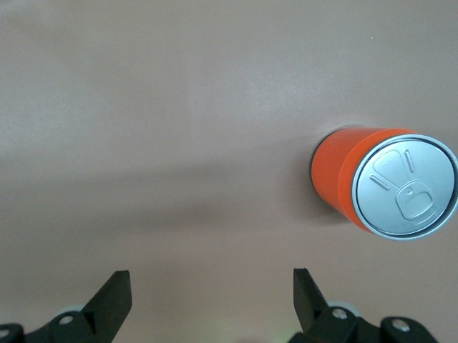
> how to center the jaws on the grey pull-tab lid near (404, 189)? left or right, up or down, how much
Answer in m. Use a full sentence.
The gripper is lined up with the grey pull-tab lid near (404, 189) once it moves 0.274 m right and 0.005 m up.
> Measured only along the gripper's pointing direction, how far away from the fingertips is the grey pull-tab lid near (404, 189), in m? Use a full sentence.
Only counting the approach direction, the grey pull-tab lid near (404, 189) is forward of the fingertip plane by 0.248 m.
